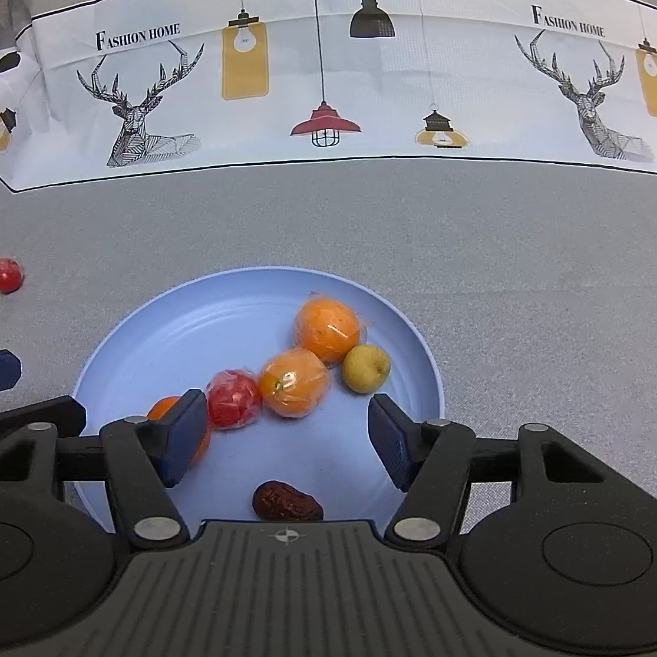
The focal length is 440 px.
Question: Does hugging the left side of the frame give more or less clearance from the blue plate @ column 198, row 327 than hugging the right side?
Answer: less

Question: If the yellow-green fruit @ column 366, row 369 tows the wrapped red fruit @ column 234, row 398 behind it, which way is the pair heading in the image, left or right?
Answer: right

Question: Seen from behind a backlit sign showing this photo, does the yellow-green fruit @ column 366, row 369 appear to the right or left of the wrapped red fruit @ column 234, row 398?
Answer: left

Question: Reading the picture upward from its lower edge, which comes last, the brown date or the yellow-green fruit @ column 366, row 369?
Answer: the yellow-green fruit

